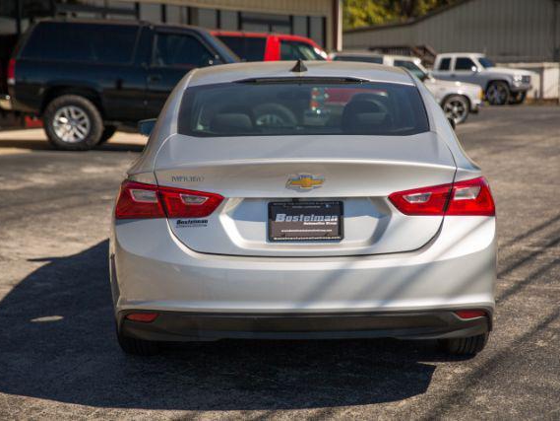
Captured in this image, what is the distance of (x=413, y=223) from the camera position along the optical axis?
418cm

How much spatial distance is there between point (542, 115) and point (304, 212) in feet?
83.0

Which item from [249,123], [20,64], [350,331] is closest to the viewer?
[350,331]

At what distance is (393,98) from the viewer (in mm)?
5262

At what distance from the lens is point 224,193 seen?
13.7ft

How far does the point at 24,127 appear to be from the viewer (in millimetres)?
21827

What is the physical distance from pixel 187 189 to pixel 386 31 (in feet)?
161

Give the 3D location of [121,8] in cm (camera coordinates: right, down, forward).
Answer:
(-394, -501, 2371)

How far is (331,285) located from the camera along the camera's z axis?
410 cm

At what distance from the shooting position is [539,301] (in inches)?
243

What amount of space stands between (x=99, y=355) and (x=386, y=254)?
1811 millimetres

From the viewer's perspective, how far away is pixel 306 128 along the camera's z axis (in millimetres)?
4932

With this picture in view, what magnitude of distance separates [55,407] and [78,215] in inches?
221

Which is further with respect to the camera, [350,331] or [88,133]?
[88,133]

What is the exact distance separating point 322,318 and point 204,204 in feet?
2.36

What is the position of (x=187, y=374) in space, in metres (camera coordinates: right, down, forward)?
(-0.46, 0.82, 4.79)

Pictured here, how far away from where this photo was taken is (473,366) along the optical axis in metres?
4.86

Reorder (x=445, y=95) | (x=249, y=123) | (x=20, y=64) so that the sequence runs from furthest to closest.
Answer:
1. (x=445, y=95)
2. (x=20, y=64)
3. (x=249, y=123)

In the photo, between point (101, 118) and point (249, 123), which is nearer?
point (249, 123)

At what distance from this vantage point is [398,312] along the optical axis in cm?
414

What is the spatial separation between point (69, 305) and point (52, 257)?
1.59 meters

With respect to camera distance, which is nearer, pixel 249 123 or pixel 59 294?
pixel 249 123

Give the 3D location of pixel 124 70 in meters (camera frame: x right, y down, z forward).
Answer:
(-2.64, -2.37, 16.19)
